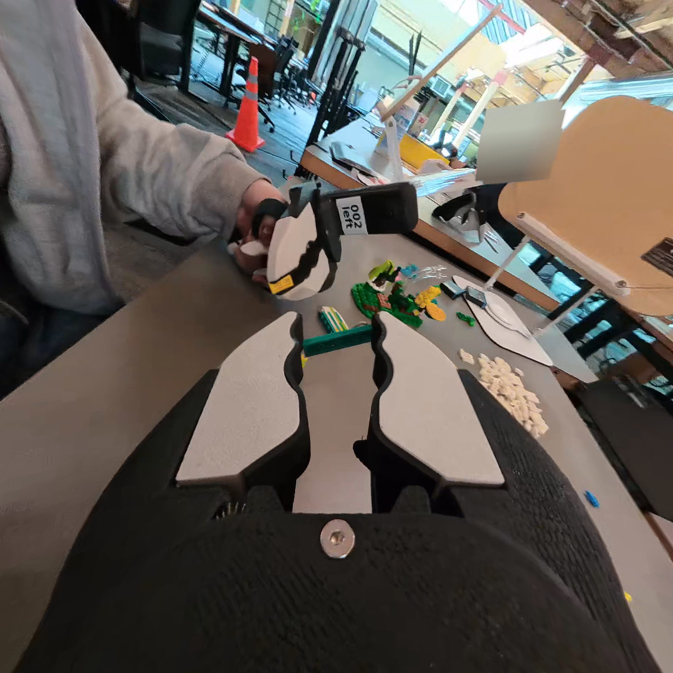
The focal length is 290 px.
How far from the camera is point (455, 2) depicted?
4.633 metres

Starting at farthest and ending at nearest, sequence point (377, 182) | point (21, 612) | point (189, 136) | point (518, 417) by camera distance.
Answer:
point (377, 182) > point (518, 417) > point (189, 136) > point (21, 612)

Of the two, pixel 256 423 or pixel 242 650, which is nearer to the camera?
pixel 242 650

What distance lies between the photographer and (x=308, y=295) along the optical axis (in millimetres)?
235

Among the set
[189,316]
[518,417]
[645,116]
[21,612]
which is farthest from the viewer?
[645,116]

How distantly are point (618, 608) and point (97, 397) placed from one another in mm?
221

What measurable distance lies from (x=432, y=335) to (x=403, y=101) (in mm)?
435

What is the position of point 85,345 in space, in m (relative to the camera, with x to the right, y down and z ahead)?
(-0.159, 0.005, 0.189)

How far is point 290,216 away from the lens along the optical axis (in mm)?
216

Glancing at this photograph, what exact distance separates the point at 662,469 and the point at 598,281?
287 mm

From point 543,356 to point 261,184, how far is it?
0.560 metres

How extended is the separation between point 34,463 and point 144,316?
112 mm

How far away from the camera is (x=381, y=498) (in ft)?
0.667

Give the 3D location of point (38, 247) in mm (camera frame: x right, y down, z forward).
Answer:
(-240, -73, 240)

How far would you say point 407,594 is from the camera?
44mm

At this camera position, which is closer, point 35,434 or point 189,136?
point 35,434

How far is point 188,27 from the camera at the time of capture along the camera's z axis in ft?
6.530

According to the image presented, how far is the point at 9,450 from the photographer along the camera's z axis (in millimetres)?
140

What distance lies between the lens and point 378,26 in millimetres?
4843

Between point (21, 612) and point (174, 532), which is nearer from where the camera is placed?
point (174, 532)

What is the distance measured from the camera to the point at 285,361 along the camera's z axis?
0.097m

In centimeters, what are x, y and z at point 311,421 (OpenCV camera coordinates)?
(-1.9, 6.4, 22.5)
